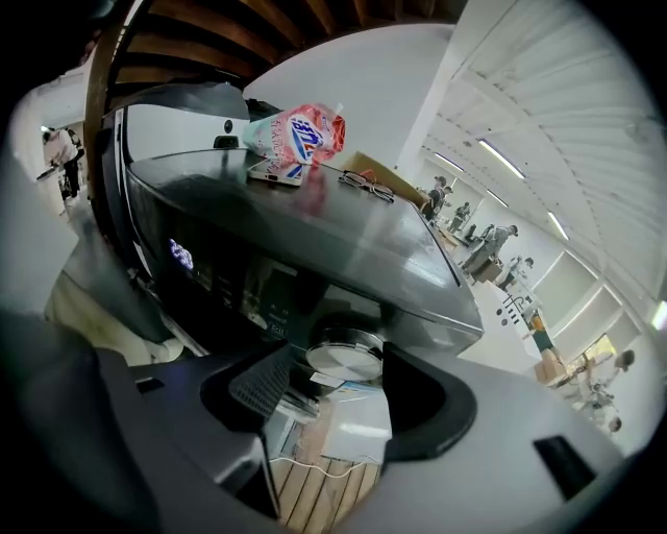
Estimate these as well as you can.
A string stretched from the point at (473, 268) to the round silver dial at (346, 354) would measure 4.47 m.
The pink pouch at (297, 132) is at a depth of 0.33 m.
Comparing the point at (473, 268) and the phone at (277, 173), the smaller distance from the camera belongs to the phone at (277, 173).
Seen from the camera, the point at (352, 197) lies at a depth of 0.26 m.
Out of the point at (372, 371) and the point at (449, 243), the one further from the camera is the point at (449, 243).
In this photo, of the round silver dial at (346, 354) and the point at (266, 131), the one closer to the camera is the round silver dial at (346, 354).
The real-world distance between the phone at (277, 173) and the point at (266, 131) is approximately 0.24 m.
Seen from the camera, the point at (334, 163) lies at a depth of 1.34 m.
